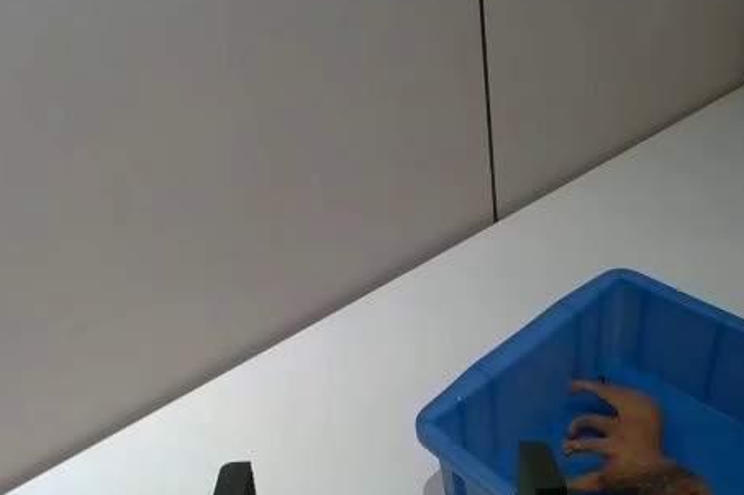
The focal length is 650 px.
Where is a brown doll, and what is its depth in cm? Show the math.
Location: (636, 474)
Edges: (570, 423), (709, 493)
Size in pixels = √((709 − 570)² + (493 − 423)²) = 156 px
Actual size ≈ 8.2 cm
Distance from the camera = focal length × actual size ÷ size in pixels = 650 × 8.2 ÷ 156 = 34.2 cm
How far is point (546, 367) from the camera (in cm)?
36.8
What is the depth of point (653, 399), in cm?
36.4
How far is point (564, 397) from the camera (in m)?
0.395
